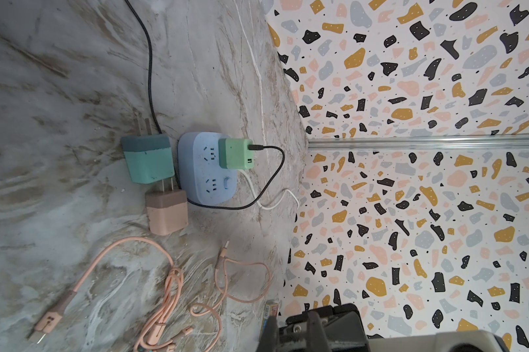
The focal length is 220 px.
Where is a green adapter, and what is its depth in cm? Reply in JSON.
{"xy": [235, 155], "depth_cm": 31.5}
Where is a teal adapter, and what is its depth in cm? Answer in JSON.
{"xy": [148, 149], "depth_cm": 22.7}
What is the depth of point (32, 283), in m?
0.173
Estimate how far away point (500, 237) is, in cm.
69.5
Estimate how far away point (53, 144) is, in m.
0.179
